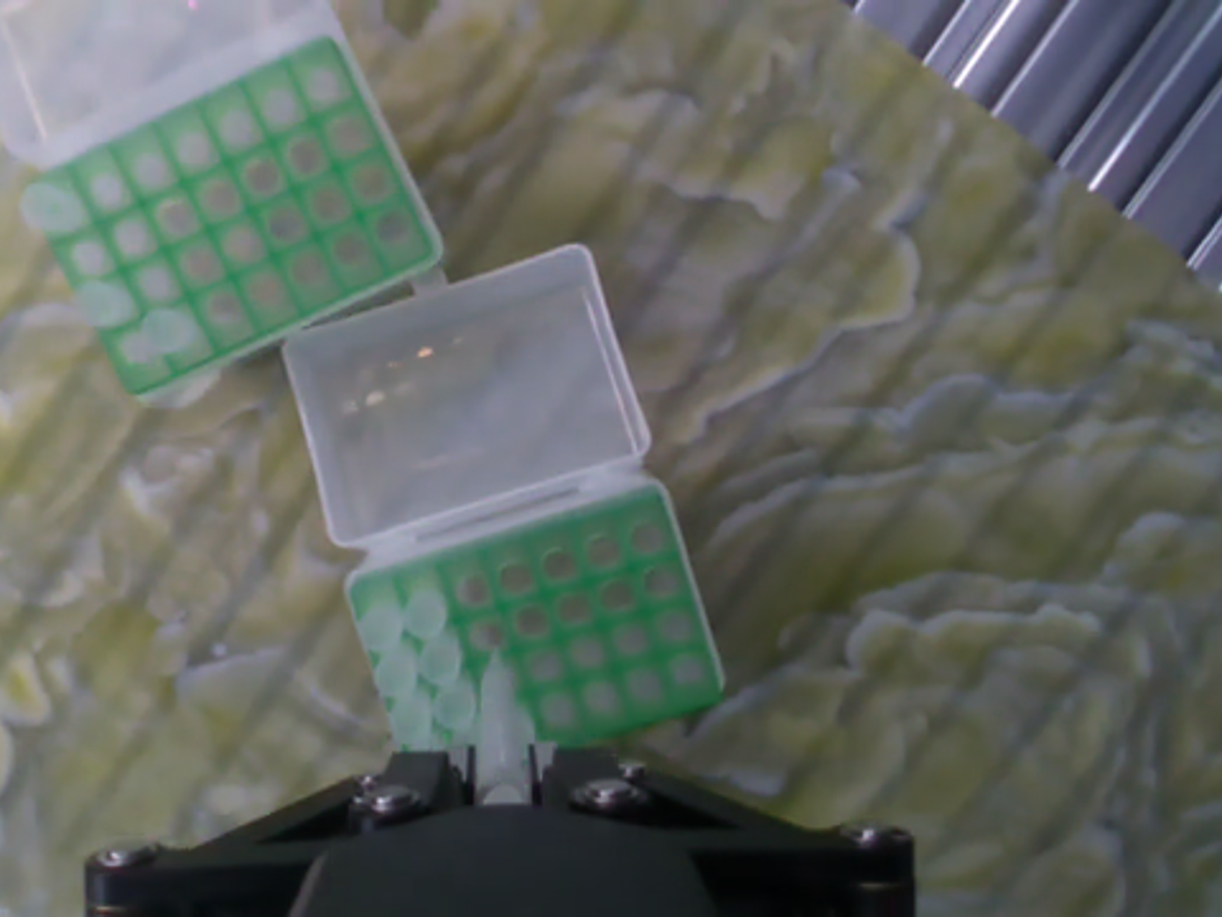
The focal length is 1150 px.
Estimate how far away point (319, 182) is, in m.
0.400
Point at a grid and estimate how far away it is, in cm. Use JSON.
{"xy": [227, 225], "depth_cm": 40.2}
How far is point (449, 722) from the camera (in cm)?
42.0
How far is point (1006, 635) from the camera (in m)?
0.562
